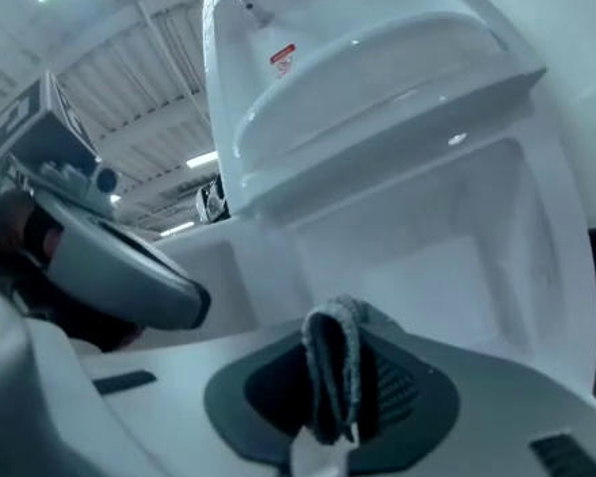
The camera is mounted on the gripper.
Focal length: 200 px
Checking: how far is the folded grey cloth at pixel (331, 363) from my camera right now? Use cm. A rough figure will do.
It's about 9 cm away.
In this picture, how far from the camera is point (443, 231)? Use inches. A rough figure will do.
It's about 11 in away.
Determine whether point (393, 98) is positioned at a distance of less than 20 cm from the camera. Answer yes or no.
Yes.
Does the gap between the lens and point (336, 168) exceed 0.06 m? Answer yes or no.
Yes.
